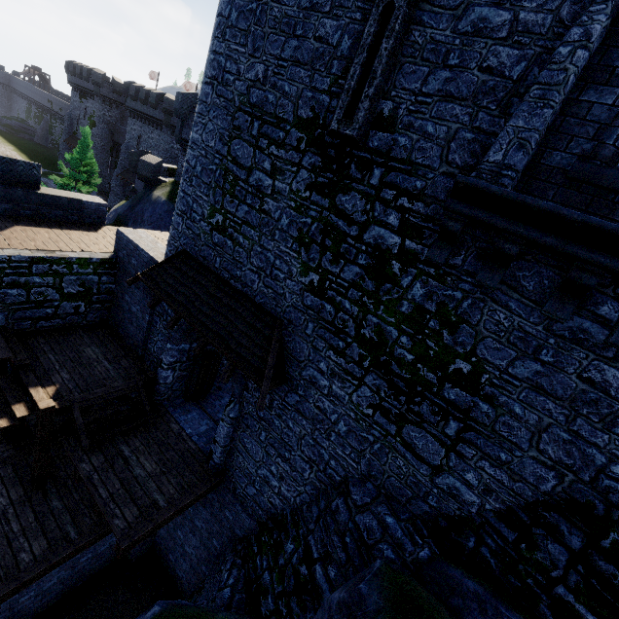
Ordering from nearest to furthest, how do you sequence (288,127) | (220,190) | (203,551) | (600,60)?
1. (600,60)
2. (288,127)
3. (220,190)
4. (203,551)

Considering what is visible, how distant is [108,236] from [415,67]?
12835 mm

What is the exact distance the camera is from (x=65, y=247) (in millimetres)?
10847

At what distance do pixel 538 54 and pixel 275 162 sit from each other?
5005 millimetres

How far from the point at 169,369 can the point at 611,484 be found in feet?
36.2

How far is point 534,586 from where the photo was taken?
5.02 meters

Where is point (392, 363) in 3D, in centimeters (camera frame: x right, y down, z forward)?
(167, 109, 626)

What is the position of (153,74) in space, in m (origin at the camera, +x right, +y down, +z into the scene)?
(-27.29, -41.08, 54.32)

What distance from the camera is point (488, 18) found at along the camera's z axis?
4802 millimetres

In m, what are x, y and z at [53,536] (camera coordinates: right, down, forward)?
(-7.13, 6.32, 8.68)

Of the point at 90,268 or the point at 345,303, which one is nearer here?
the point at 345,303

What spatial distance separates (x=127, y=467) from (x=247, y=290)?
607cm

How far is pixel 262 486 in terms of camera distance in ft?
28.9

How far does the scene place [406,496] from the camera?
641cm

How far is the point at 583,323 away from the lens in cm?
456

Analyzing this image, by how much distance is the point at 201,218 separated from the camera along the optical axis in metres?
9.02

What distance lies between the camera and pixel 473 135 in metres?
5.08

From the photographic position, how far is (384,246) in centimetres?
610

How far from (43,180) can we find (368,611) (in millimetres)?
62828

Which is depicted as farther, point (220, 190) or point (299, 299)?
point (220, 190)

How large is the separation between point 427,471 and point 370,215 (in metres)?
5.16

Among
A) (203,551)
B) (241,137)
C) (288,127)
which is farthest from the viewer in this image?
(203,551)

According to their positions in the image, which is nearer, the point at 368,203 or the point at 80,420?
the point at 368,203
